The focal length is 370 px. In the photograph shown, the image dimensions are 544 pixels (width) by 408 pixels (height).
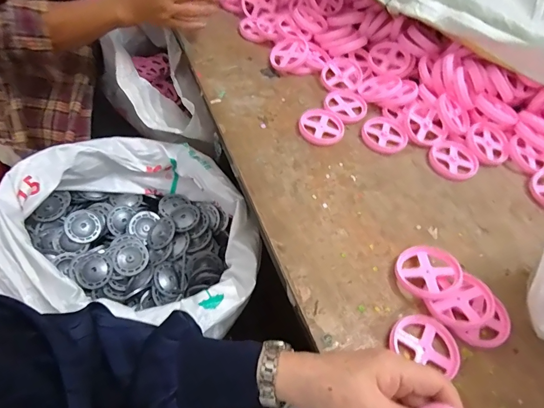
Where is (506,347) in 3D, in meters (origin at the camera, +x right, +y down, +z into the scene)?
(0.238, 0.147, 0.404)

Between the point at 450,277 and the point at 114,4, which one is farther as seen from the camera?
the point at 114,4

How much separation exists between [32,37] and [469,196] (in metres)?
0.666

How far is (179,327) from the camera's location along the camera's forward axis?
13.46 inches

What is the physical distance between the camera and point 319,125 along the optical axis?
0.549 metres

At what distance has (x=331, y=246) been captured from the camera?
17.34 inches

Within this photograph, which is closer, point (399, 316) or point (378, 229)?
point (399, 316)

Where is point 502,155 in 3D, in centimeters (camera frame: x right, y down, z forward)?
(32.9, -7.0, 56.8)

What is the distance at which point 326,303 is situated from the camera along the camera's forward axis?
40.0 centimetres

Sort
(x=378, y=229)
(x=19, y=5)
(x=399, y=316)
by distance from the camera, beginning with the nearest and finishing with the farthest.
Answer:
(x=399, y=316), (x=378, y=229), (x=19, y=5)

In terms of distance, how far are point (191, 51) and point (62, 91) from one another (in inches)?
11.07

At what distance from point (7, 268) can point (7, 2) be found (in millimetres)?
380

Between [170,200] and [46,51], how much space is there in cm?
30.5

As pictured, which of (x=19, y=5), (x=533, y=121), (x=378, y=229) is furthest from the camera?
(x=533, y=121)

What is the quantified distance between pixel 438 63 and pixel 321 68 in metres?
0.175

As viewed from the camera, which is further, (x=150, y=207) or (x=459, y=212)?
(x=150, y=207)

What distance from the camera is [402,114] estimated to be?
1.926 ft

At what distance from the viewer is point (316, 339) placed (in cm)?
37.3

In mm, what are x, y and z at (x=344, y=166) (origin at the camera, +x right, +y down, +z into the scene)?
(98, -52, 522)

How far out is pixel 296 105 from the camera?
0.572 meters

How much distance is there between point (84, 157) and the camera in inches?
23.26

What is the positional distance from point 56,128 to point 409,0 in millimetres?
628

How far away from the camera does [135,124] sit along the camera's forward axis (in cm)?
77.8
